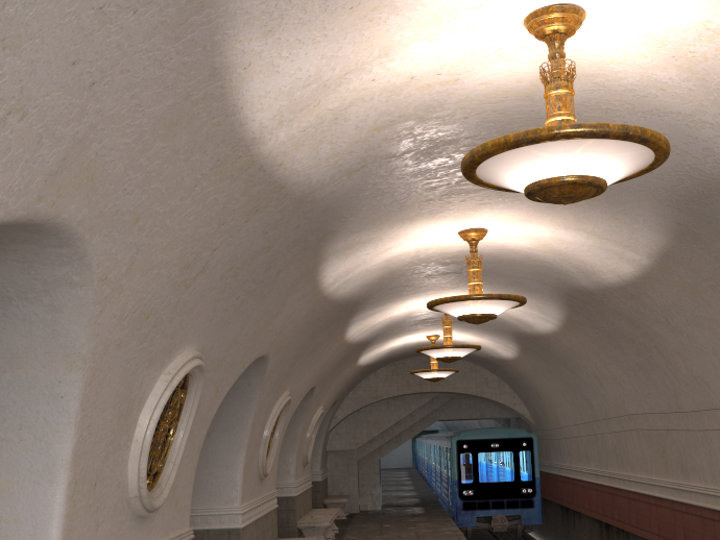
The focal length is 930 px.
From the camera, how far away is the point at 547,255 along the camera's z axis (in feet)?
33.5

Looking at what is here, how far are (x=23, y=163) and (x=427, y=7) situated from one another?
2011 mm

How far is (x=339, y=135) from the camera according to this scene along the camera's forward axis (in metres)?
5.52

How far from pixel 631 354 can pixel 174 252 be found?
8.34m

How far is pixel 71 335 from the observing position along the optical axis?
465cm

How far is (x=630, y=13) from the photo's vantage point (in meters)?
4.62

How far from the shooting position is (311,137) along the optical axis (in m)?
5.29

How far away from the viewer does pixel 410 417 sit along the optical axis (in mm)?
24908

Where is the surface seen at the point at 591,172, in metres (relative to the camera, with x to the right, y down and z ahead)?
(1.08, -0.46, 4.32)

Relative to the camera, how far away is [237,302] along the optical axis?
715 cm

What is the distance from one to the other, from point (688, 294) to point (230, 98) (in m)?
6.08

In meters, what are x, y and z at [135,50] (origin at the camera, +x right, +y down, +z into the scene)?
(-0.79, -0.77, 3.33)

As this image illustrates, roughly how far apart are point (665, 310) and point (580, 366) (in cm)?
540

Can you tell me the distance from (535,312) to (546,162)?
9642mm

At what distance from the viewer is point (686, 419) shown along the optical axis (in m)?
11.2

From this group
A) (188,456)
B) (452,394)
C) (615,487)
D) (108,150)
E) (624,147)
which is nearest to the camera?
(108,150)

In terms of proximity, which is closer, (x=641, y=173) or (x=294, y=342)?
(x=641, y=173)

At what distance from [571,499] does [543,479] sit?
12.1 feet

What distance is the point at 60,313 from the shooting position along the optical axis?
4552 mm

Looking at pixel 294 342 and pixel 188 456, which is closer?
pixel 188 456

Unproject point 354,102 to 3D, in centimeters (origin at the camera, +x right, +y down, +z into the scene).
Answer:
(-3, -92, 513)

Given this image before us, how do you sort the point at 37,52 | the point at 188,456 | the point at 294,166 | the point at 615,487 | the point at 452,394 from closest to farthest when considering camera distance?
the point at 37,52, the point at 294,166, the point at 188,456, the point at 615,487, the point at 452,394

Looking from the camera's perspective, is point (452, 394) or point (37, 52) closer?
point (37, 52)
